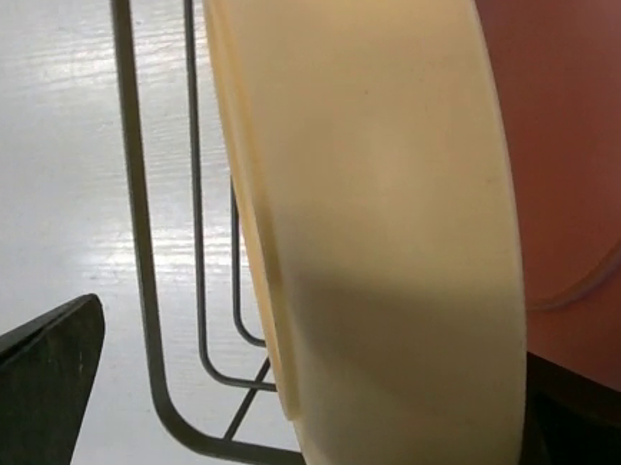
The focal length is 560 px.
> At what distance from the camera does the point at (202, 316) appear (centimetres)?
about 32.8cm
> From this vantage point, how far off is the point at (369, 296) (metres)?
about 0.079m
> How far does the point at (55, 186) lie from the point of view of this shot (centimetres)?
about 32.4cm
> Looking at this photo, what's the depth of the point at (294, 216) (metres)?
about 0.086m
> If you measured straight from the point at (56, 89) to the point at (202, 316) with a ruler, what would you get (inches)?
about 6.0in
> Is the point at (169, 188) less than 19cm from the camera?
nope
